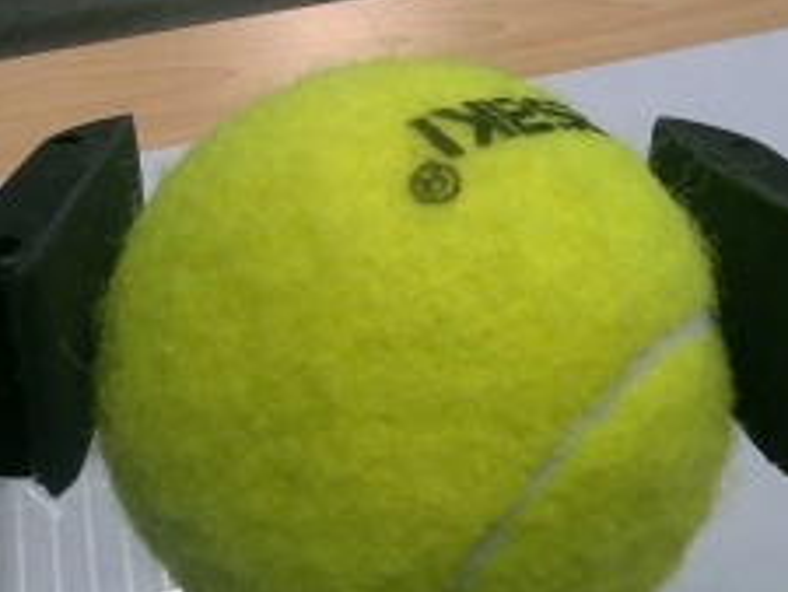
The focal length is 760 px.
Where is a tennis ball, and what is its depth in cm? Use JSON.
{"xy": [411, 376], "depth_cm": 6.6}
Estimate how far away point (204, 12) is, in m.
1.41
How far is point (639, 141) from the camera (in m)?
0.33
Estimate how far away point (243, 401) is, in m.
0.07
